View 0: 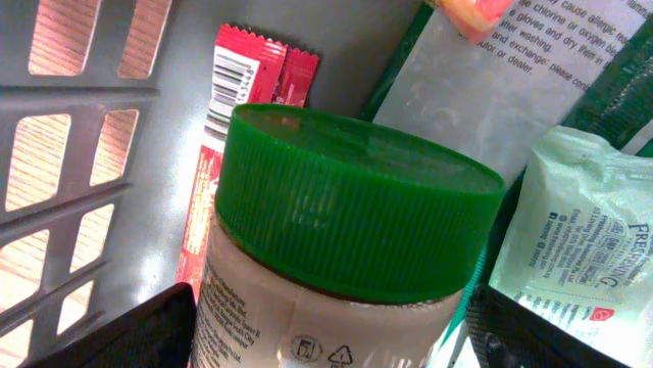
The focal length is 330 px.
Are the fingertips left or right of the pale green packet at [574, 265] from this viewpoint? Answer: Left
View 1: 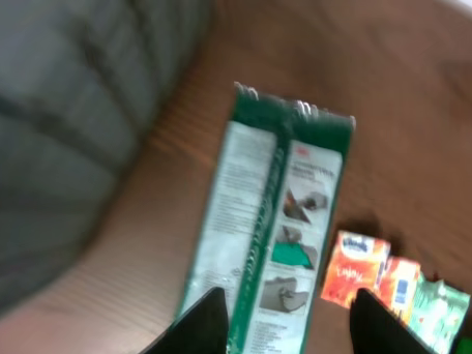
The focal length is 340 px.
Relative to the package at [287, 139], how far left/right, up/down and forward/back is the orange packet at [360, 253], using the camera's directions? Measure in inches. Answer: 3.1 in to the right; 4.9 in down; 0.9 in back
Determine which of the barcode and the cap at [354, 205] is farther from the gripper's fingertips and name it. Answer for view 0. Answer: The barcode
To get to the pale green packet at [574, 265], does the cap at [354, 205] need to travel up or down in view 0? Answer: Down
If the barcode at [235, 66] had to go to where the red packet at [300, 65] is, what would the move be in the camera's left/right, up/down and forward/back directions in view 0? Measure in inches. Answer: 0.8 in to the right; 0.0 in up; 0.0 in forward
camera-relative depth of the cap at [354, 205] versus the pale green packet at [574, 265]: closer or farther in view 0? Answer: Closer
